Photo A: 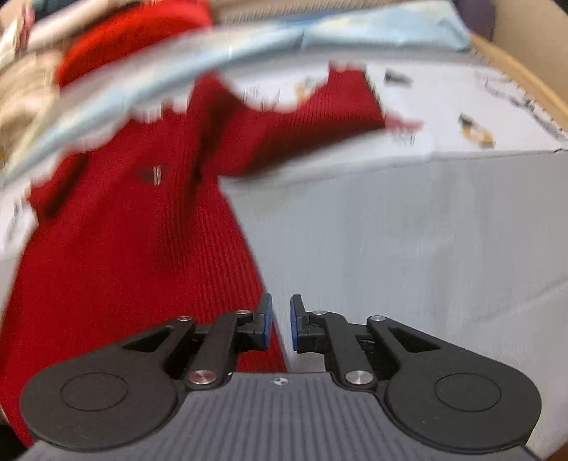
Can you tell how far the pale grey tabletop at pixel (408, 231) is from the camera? 0.255 m.
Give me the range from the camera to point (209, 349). 0.069 m.
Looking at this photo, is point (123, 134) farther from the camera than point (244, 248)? Yep.
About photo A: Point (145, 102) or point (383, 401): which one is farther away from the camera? Point (145, 102).
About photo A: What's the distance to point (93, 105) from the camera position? 0.633 m.
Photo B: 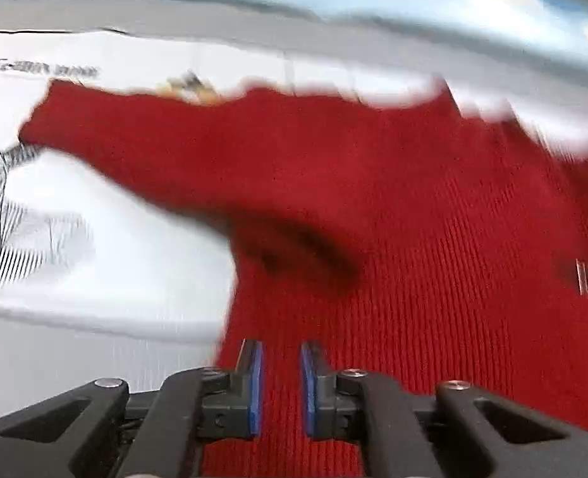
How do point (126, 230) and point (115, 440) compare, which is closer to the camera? Point (115, 440).
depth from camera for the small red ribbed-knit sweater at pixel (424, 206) 0.306 m.
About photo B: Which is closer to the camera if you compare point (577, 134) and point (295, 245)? Point (295, 245).
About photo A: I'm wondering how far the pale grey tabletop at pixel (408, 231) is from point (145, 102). 0.691 m.
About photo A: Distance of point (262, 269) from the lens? 0.265 m.
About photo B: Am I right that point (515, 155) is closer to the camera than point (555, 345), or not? Nope.
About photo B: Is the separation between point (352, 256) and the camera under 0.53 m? Yep.
